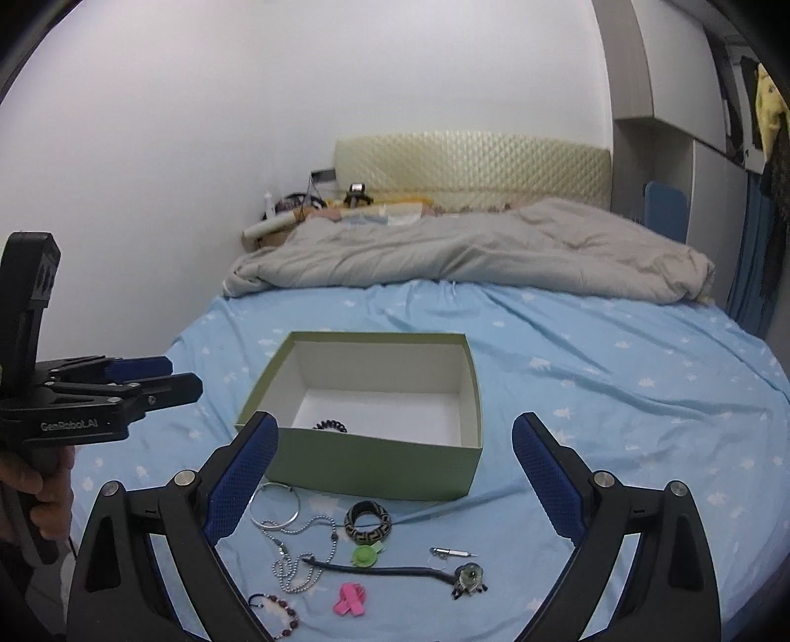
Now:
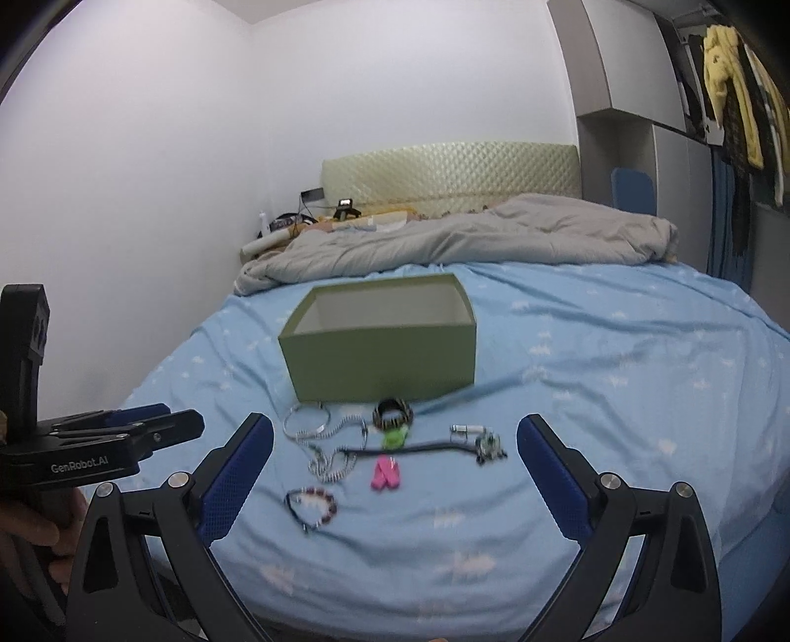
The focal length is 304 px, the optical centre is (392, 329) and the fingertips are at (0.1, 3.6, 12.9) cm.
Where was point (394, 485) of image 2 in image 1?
[358, 614]
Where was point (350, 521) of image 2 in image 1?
[310, 639]
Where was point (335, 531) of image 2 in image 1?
out of view
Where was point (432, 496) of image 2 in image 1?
[398, 629]
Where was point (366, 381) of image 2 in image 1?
[343, 477]
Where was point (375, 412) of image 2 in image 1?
[348, 517]
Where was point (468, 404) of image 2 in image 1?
[458, 515]
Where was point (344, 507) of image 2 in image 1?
[305, 625]
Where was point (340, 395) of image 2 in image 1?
[313, 484]
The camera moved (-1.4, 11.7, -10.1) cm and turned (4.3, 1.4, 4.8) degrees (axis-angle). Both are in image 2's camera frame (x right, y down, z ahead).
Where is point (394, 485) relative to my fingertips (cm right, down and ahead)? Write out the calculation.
Same point in image 1: (358, 614)
Lens distortion: too large to triangulate
Depth by eye ≈ 25.6 cm
Right of the camera ≈ 0.2 cm
Down from the camera ≈ 14.5 cm
From the fingertips = (right, down, depth) − fingertips = (0.2, 14.5, 25.6) − (0.1, 3.6, 12.9) = (0.1, 10.9, 12.7) cm
If I closed now, would that point be between the fingertips? no
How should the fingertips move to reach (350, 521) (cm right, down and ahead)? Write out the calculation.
Same point in image 1: (310, 639)
Lens distortion: too large to triangulate
Depth by eye ≈ 22.9 cm
Right of the camera ≈ -3.7 cm
Down from the camera ≈ 17.0 cm
From the fingertips = (right, down, depth) − fingertips = (-3.7, 17.0, 22.9) − (0.1, 3.6, 12.9) = (-3.8, 13.4, 10.0) cm
If I closed now, would that point be between the fingertips? no
